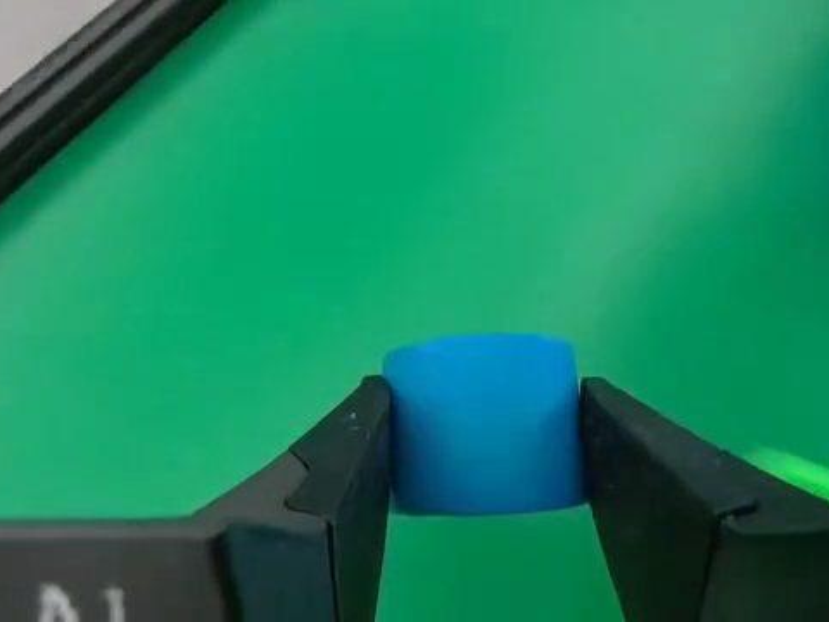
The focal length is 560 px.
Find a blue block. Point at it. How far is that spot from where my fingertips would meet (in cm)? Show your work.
Where the fingertips would meet: pixel (483, 412), depth ≈ 11.0 cm
Blue block: pixel (486, 422), depth ≈ 9.8 cm
Forward = object depth - fingertip depth = 9.8 - 11.0 = -1.2 cm
Right of the fingertips ≈ -0.1 cm
Down from the fingertips ≈ 0.0 cm
Total distance = √(forward² + right² + down²) = √((-1.2)² + (-0.1)² + 0.0²) = 1.2 cm
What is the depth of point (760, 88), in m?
0.247
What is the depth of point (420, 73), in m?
0.252
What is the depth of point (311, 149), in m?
0.238
